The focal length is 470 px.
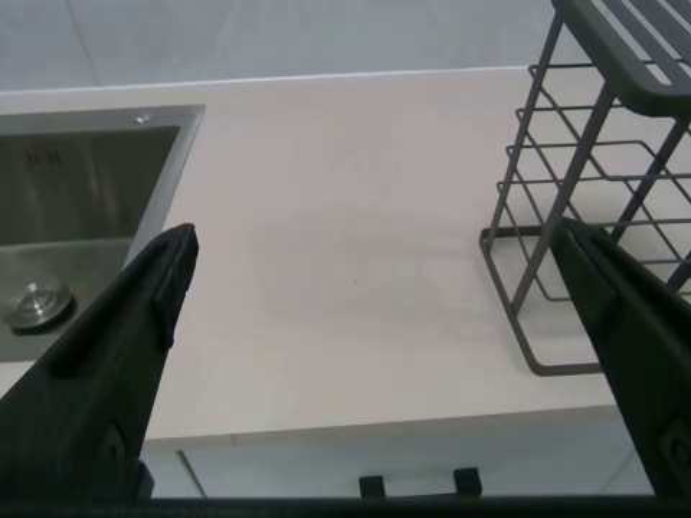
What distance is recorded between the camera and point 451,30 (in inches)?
27.88

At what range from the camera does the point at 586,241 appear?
113 millimetres

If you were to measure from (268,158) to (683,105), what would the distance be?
409mm

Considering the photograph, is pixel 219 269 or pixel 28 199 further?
pixel 28 199

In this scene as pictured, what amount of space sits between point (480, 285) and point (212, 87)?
1.629 feet

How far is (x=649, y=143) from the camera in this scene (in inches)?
22.01

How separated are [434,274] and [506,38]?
0.505 metres

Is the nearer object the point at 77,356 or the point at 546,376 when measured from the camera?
the point at 77,356

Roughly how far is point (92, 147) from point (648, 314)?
0.651m

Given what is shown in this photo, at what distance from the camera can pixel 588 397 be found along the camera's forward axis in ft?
1.051

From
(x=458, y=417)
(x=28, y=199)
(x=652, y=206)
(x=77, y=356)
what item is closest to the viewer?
(x=77, y=356)

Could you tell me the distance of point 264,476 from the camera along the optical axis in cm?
36.9

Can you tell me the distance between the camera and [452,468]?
39.5 centimetres

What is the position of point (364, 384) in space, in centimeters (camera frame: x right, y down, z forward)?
(1.3, 8.8, 32.7)

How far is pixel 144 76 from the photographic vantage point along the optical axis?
27.20 inches

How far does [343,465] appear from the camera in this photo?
36.9 centimetres

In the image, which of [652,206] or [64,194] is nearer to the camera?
[652,206]

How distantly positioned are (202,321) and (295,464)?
0.131 meters

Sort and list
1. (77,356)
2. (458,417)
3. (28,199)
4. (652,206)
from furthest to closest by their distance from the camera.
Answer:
(28,199) > (652,206) > (458,417) > (77,356)

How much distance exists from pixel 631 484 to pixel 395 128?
45.4 cm

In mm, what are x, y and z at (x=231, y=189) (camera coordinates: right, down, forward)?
(-120, -73, 495)

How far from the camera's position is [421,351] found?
1.134 feet

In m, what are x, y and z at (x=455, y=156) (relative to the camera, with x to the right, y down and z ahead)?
(0.125, -0.117, 0.540)
